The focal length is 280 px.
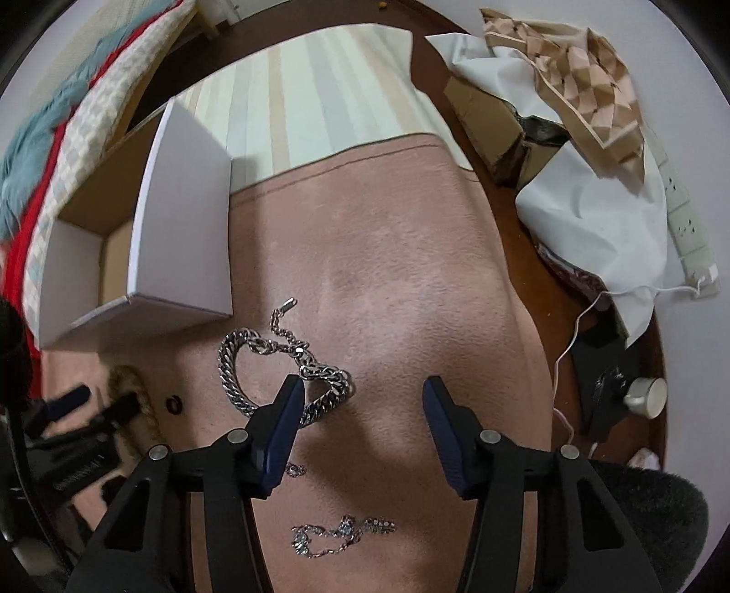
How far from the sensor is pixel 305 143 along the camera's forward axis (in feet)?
0.520

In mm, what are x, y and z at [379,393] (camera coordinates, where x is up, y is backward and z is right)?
(-40, -131, 8)

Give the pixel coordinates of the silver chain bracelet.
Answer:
(237, 365)

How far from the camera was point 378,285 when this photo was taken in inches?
5.43

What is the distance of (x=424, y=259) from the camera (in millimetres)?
136

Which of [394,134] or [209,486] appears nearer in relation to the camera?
[209,486]

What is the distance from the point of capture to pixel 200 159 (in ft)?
0.421

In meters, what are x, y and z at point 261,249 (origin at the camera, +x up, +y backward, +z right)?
(0.035, -0.152, -0.058)

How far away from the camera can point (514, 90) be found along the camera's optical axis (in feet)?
1.250

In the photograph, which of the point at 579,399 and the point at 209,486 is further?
the point at 579,399

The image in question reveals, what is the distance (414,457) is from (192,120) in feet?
0.737

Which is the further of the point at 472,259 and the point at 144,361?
the point at 144,361

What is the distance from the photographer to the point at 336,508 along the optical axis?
12.5cm

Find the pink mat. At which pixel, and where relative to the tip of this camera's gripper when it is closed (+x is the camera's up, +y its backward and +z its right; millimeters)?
[411, 237], offset (73, -9, 23)

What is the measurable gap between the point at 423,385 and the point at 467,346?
0.098 feet

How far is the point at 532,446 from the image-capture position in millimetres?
115

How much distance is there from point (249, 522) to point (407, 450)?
0.093m

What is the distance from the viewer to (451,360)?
12.8cm

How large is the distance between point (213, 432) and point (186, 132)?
0.582 ft
